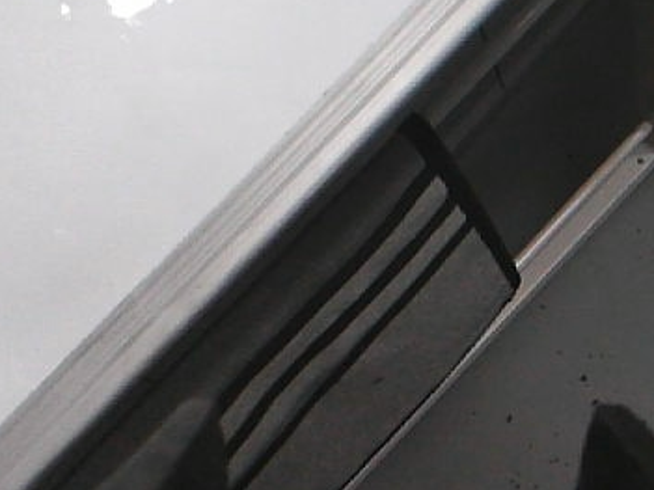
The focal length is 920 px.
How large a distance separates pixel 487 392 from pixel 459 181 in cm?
65.3

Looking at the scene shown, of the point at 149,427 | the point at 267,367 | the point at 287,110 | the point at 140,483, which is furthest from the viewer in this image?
the point at 267,367

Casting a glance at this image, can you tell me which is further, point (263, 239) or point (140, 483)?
point (263, 239)

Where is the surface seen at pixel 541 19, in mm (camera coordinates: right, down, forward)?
(101, -106, 423)

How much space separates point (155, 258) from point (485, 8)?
0.129 meters

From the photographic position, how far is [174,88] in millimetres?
272

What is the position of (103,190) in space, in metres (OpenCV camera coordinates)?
(-0.065, -0.016, 0.275)

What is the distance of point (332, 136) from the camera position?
286 millimetres

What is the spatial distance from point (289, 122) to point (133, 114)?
4.6 centimetres

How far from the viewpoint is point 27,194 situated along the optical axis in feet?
0.883

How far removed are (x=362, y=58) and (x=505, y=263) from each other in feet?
1.071

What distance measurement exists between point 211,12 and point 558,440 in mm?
857

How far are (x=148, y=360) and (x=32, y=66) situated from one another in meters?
0.093

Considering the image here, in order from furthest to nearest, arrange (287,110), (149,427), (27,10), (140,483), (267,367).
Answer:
1. (267,367)
2. (149,427)
3. (287,110)
4. (27,10)
5. (140,483)

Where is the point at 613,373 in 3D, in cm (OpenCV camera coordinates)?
(32.3, 14.5, 102.1)

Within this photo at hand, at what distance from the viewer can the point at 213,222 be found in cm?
28.6

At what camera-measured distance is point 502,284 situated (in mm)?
603

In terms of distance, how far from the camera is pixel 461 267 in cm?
52.6

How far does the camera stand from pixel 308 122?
0.286 metres

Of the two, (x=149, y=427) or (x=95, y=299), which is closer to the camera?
(x=95, y=299)

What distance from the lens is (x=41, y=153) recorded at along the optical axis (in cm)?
26.7

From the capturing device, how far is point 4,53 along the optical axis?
10.12 inches

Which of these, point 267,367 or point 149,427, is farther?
point 267,367
